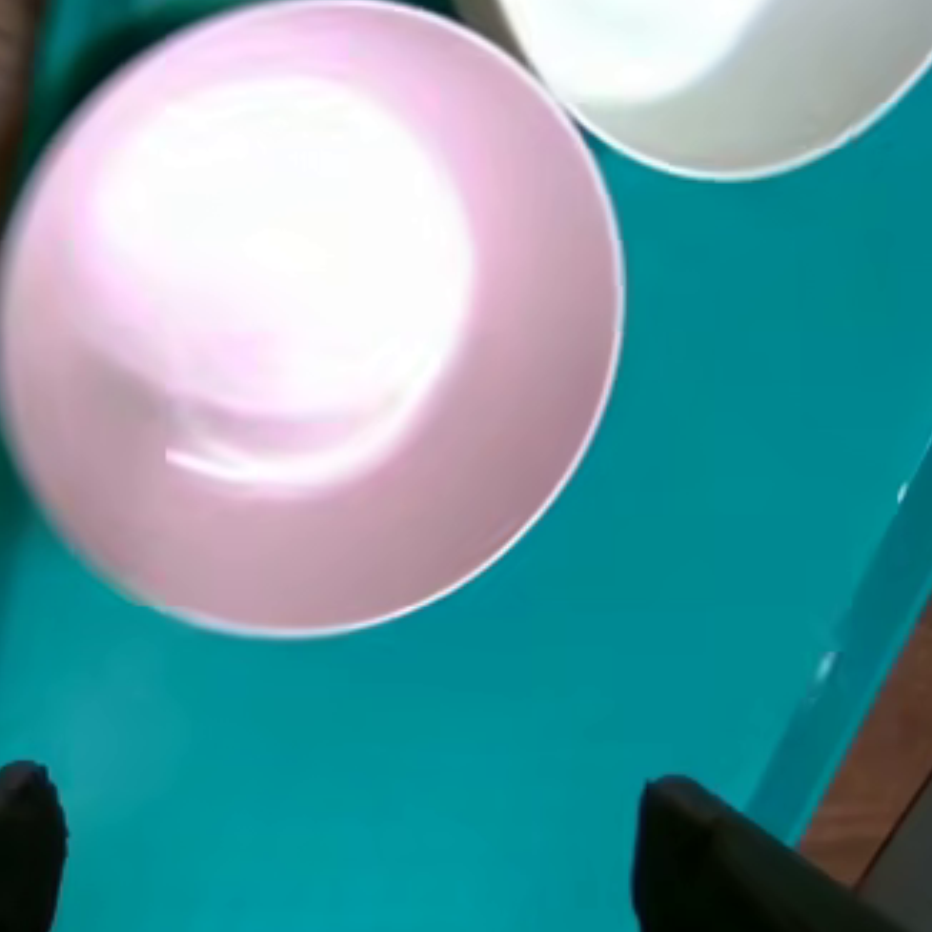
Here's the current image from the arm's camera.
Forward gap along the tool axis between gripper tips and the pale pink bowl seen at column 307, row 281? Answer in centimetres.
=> Roughly 13.1 cm ahead of the tips.
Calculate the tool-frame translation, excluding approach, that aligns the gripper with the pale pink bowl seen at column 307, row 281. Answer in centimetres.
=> It's 0.9 cm left and 2.2 cm up.
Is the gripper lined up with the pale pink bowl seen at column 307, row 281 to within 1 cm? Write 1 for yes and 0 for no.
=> 0
